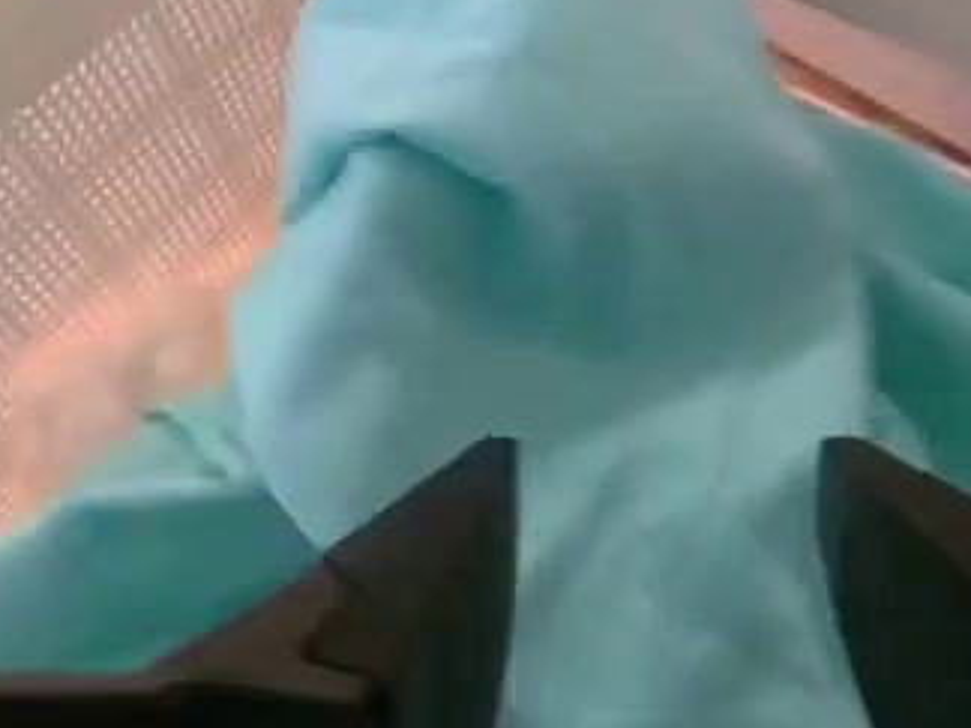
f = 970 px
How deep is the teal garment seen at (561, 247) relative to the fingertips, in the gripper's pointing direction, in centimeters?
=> About 6.2cm, forward only.
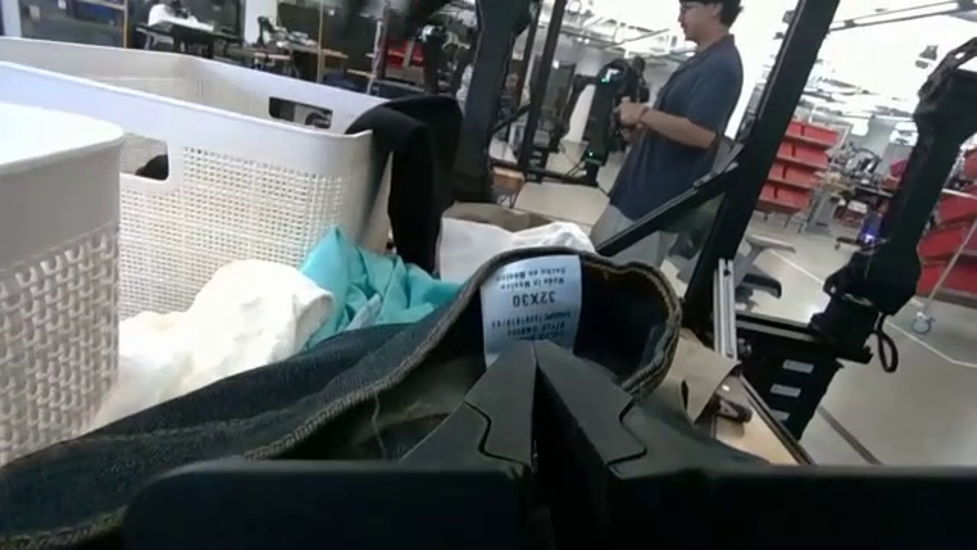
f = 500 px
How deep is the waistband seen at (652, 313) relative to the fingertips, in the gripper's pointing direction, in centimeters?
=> About 5.1cm, forward only.
